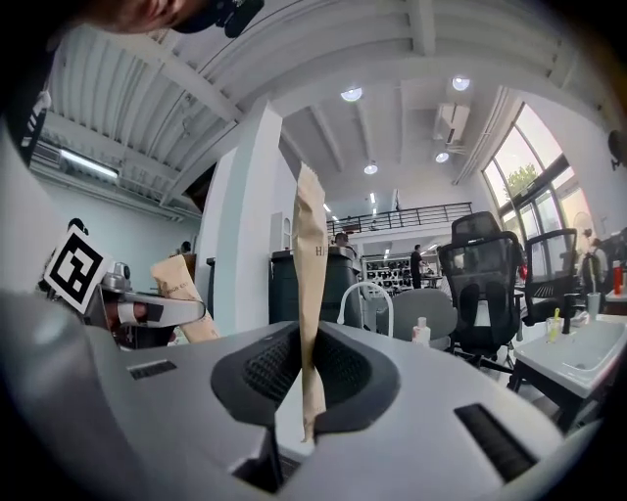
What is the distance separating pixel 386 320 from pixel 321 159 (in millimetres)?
6381

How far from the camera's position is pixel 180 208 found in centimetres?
280.9

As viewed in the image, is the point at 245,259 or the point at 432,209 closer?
the point at 245,259

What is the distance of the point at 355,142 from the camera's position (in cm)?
464.9

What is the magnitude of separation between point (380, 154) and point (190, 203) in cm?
634.6

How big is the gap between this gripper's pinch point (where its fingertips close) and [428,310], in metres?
0.750

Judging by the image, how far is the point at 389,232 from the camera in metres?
5.410

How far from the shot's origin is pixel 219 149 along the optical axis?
1458mm

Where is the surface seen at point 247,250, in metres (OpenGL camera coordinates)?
(-0.342, -0.011, -0.736)

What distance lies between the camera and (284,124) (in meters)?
4.028

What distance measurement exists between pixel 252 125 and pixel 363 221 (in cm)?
587.0

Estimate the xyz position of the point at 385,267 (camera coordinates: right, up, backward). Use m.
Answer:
(3.024, -0.780, -5.754)

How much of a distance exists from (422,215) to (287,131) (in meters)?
5.889

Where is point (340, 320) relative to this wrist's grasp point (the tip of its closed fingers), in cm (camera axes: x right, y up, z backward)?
(12.2, -24.4, -46.5)

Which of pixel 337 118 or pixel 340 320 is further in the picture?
pixel 337 118

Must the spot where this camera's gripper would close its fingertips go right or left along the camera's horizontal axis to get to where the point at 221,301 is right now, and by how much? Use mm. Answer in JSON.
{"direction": "left", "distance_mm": 465}

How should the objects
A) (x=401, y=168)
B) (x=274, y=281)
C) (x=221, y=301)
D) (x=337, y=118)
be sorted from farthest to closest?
1. (x=401, y=168)
2. (x=337, y=118)
3. (x=274, y=281)
4. (x=221, y=301)

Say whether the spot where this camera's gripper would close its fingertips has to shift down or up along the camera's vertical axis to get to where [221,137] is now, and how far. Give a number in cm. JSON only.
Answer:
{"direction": "up", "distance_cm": 133.3}

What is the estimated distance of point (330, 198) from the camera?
6.477 m

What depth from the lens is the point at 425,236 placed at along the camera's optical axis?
186.64 inches

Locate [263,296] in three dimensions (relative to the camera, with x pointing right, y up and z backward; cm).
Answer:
(-28.5, -27.6, -80.2)

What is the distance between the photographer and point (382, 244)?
570.9 centimetres

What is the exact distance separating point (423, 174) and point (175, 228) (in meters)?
8.584

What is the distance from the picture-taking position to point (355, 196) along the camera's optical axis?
603.0 cm

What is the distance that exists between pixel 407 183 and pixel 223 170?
6272 millimetres

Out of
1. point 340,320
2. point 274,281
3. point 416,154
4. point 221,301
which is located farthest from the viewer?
point 416,154
